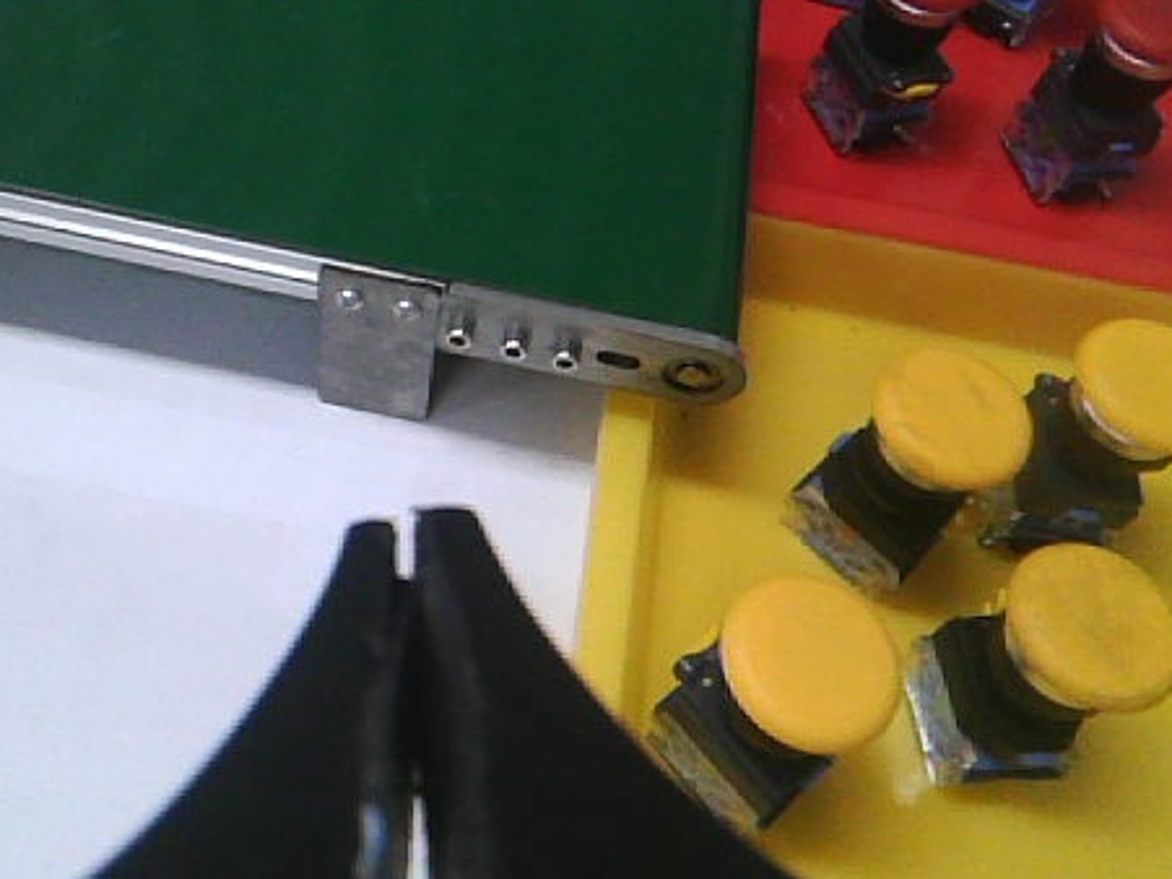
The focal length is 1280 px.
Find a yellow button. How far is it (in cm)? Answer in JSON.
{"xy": [809, 659], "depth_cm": 27.3}
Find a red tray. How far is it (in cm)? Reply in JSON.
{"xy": [955, 193], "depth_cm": 45.1}
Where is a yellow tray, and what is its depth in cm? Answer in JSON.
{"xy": [1131, 836], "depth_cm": 32.9}
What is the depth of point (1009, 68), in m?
0.491
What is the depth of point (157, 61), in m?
0.372
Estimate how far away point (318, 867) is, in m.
0.064
